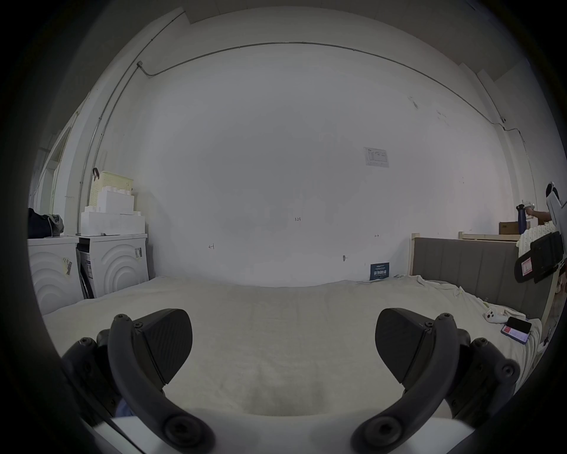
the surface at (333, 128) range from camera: 118 centimeters
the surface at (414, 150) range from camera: 117 centimeters
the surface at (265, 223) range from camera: 119 centimeters
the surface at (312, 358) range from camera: 40 centimeters
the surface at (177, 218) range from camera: 121 centimeters
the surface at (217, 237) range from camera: 119 centimeters
